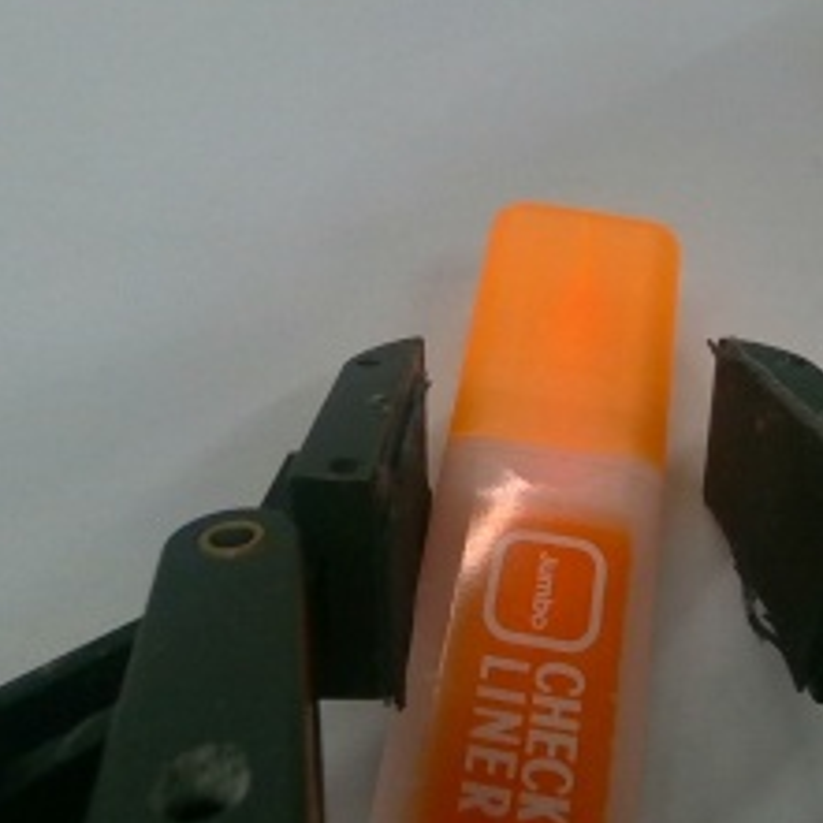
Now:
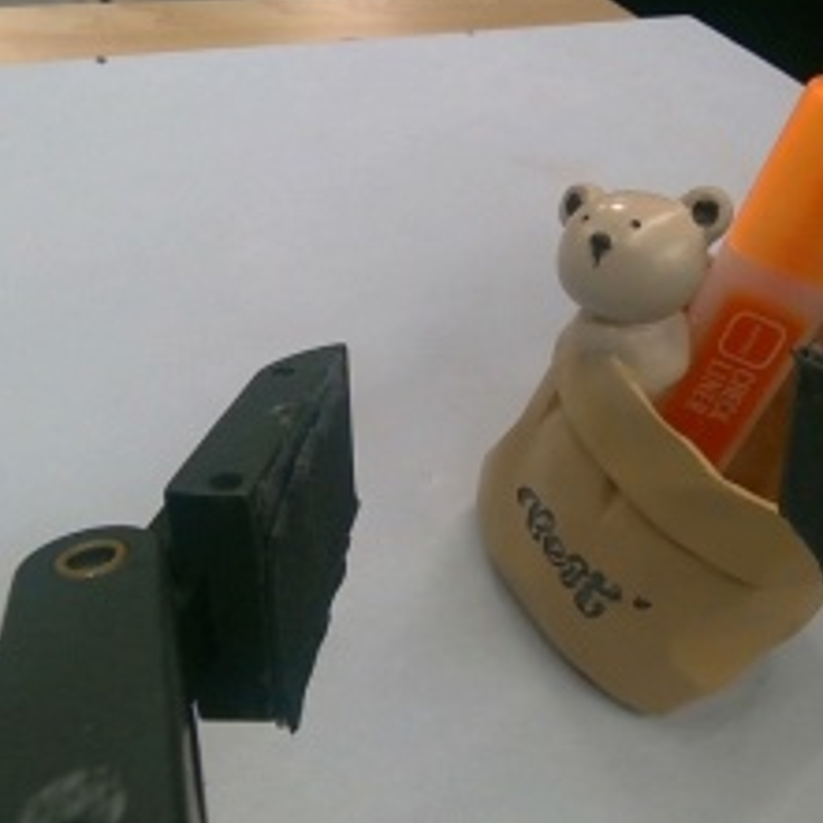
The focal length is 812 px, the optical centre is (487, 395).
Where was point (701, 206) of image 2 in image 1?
moved
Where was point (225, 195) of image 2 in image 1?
out of view
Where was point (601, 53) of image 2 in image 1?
out of view
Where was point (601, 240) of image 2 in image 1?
out of view
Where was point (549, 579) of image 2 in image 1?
out of view
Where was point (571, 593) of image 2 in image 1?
out of view
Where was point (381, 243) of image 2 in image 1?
out of view
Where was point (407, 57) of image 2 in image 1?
out of view
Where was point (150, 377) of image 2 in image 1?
[380, 71]
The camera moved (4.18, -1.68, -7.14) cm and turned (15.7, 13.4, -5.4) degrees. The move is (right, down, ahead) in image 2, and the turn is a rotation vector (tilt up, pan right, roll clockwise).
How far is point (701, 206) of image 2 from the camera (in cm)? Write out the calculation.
Same point in image 1: it moved, so can't triangulate
Depth ≈ 14.6 cm
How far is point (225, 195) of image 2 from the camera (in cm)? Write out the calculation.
Same point in image 1: out of view, so can't triangulate
Depth ≈ 29.3 cm
